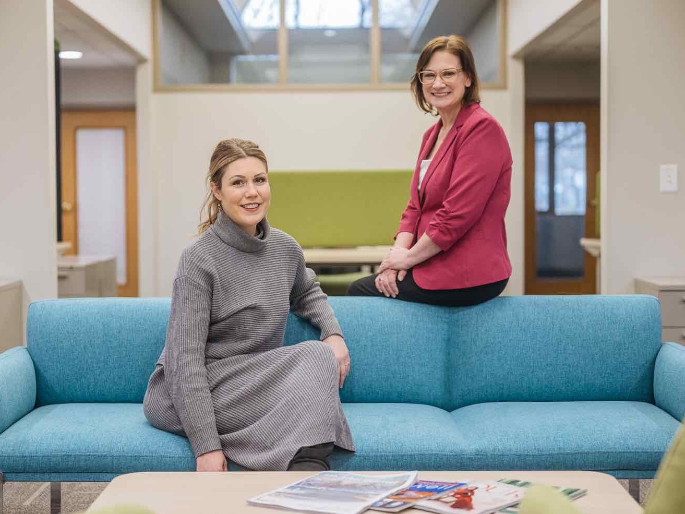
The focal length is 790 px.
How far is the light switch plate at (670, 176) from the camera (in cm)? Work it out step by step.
Edges: (668, 164), (668, 192)
Physical span ≈ 12.4 cm
Apparent span = 192 - 164 = 28 px
Depth = focal length × physical span / apparent span = 790 × 12.4 / 28 = 349.9 cm
